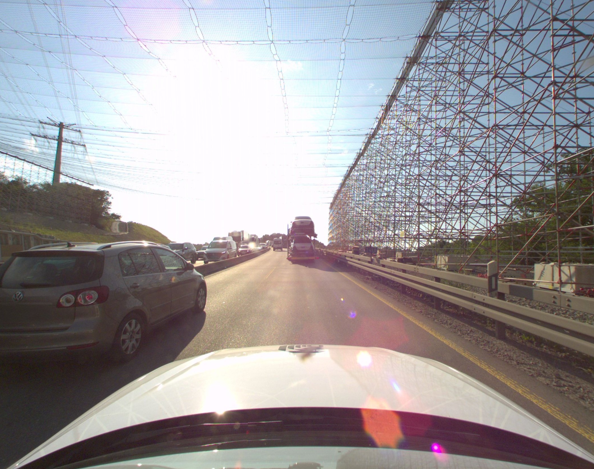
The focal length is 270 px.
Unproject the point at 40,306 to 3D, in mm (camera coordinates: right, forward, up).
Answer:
(-2386, 2545, -656)

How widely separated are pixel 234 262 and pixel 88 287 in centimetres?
1816

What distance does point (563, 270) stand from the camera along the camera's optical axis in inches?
348

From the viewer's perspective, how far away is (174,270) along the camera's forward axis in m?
4.95

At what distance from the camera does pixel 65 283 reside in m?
2.75

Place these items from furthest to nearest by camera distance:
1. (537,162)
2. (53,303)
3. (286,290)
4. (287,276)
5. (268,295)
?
1. (537,162)
2. (287,276)
3. (286,290)
4. (268,295)
5. (53,303)

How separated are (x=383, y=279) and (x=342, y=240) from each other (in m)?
49.7

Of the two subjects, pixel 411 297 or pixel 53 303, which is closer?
pixel 53 303

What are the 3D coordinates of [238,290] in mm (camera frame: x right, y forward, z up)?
(-1907, 8887, -1802)

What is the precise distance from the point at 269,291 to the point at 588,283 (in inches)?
368

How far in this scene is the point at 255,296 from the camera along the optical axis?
7.99 metres

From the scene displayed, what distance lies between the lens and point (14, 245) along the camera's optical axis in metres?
3.06

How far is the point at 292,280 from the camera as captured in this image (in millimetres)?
11605

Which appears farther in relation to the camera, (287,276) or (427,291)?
(287,276)

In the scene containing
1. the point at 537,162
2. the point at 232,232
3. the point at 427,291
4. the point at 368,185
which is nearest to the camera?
the point at 427,291

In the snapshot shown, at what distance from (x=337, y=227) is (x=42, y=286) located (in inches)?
2820

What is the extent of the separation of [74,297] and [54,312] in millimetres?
259

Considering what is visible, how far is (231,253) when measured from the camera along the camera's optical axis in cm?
2334

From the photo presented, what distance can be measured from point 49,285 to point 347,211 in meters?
54.0

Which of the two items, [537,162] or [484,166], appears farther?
[537,162]

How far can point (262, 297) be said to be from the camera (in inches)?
308

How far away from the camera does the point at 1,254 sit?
8.84 feet

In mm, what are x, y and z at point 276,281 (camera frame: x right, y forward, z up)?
(-828, 10971, -1874)
